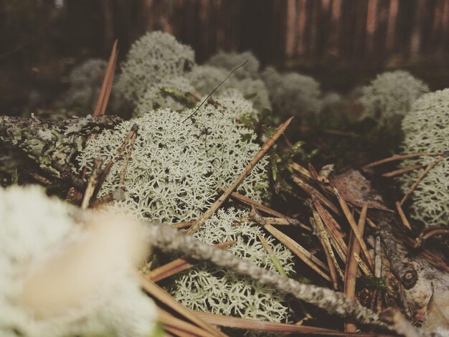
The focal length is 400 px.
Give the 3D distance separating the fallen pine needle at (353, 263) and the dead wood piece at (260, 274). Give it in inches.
About 1.7 in
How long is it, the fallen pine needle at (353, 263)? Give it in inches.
About 1.8 in
